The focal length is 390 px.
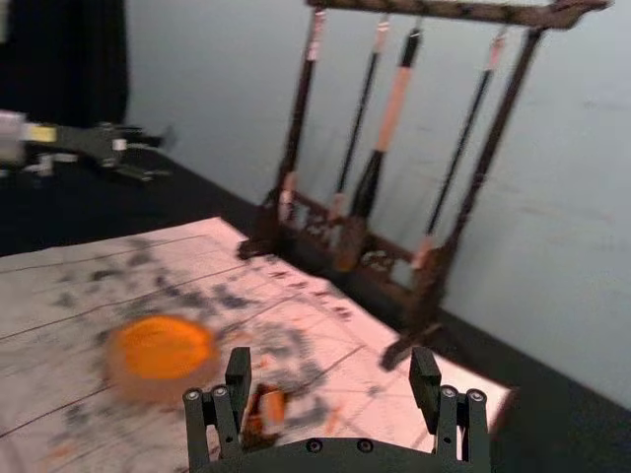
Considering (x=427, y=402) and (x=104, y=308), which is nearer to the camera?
(x=427, y=402)

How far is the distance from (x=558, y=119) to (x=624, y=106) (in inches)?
2.19

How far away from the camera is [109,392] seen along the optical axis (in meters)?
0.303

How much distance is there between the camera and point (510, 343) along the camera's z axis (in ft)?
1.586

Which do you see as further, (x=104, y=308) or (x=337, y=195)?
(x=337, y=195)

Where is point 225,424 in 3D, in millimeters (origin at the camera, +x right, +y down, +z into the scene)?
(-28, 60, 124)

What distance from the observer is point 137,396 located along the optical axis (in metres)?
0.297

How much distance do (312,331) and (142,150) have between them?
2.313ft

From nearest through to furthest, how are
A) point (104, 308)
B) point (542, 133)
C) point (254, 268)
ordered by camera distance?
point (104, 308), point (542, 133), point (254, 268)

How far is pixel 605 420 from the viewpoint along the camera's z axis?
0.389 meters

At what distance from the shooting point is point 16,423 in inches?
10.46

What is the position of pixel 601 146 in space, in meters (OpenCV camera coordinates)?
(0.298, -0.093, 0.396)

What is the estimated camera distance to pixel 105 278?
1.424 feet

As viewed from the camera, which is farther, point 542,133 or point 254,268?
point 254,268

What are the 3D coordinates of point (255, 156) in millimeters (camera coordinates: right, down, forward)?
(-106, -149, 719)

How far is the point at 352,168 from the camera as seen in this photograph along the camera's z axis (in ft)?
1.946

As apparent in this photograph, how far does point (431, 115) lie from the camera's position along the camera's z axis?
1.660 feet

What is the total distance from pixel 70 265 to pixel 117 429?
0.239 meters

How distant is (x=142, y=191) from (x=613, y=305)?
696 millimetres

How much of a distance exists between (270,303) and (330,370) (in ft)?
0.372

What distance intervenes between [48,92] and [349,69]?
72.3 centimetres

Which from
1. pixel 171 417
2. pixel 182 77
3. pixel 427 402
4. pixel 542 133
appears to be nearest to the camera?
pixel 427 402

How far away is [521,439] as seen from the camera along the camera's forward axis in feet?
1.124
